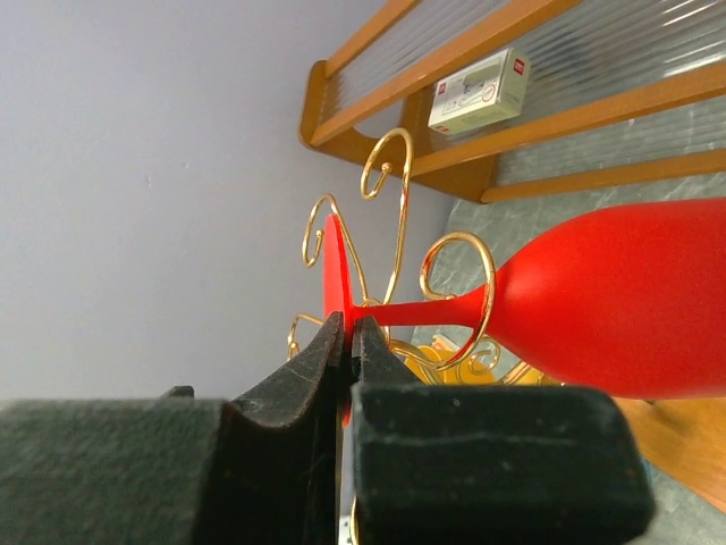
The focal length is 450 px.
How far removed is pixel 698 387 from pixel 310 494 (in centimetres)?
15.9

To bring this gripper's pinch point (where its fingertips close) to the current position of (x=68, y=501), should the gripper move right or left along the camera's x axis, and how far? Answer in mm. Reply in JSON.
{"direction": "left", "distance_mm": 17}

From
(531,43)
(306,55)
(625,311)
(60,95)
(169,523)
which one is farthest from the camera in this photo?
(306,55)

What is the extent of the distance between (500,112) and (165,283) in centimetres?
48.7

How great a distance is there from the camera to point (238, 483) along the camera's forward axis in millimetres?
36

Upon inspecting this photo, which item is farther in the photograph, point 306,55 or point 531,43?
point 306,55

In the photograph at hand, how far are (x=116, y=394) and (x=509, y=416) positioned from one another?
0.728 m

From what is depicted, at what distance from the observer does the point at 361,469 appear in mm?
31

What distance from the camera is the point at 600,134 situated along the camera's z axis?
526 millimetres

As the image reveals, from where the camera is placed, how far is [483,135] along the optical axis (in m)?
0.474

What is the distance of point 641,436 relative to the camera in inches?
15.92

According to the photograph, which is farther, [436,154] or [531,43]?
[436,154]

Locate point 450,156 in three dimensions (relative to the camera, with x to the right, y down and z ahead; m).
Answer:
(0.091, -0.130, 0.511)

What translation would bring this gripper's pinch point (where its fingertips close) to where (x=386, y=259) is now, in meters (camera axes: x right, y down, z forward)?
(0.028, -0.033, 0.599)

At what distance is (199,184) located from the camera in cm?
60.6

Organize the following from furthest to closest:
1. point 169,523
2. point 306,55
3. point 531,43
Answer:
1. point 306,55
2. point 531,43
3. point 169,523

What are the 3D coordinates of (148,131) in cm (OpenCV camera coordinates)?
(-28.6, -17.7, 56.7)

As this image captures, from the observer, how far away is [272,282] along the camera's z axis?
0.681 metres

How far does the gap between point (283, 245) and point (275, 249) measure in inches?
0.51

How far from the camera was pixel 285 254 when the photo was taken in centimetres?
67.8

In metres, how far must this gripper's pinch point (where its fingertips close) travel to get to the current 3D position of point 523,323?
0.058

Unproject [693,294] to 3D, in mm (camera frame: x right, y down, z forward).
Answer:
(103, 8, 141)

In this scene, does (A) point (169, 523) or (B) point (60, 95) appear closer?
(A) point (169, 523)

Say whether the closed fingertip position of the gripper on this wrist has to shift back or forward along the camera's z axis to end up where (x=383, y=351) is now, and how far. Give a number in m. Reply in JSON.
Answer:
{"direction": "back", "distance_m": 0.043}

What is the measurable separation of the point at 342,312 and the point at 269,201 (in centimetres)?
53.5

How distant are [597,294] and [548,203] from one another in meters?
0.463

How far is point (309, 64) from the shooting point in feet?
2.049
